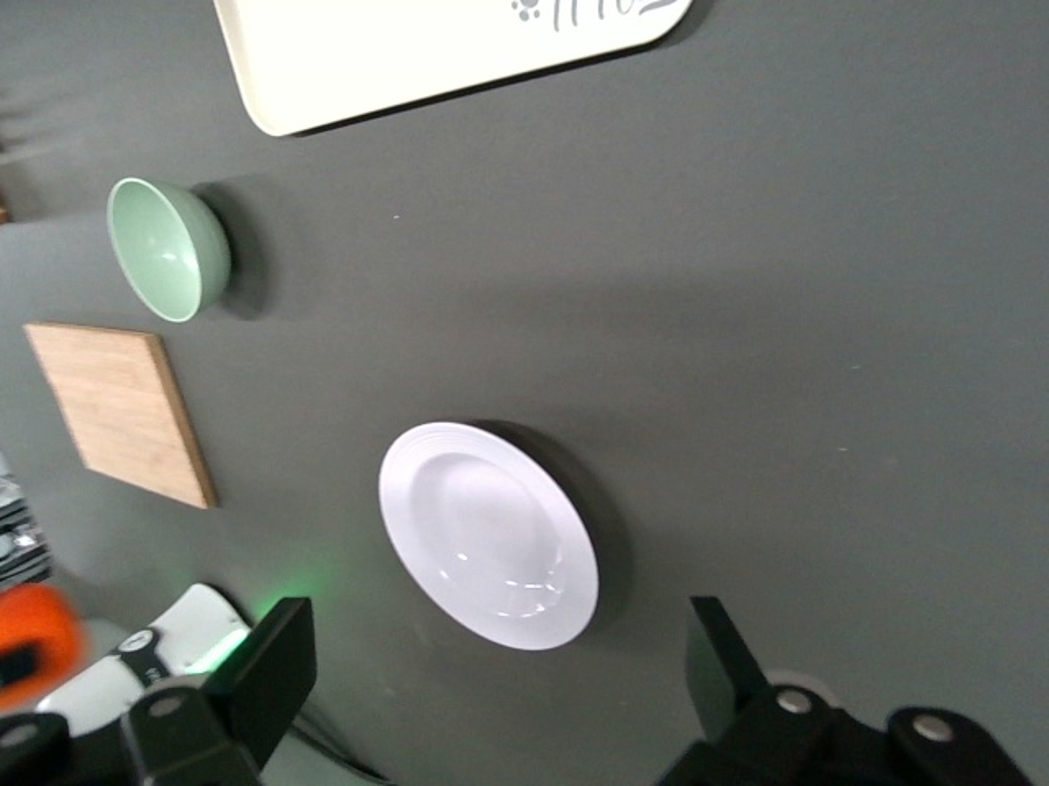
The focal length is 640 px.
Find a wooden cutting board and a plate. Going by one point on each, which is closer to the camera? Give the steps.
Wooden cutting board: pixel (110, 377), depth ≈ 83.6 cm
Plate: pixel (489, 536), depth ≈ 56.3 cm
Compare the depths: 56.3 < 83.6
Answer: plate
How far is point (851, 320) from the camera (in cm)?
35.1
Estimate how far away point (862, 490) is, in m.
0.38
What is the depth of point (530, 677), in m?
0.63
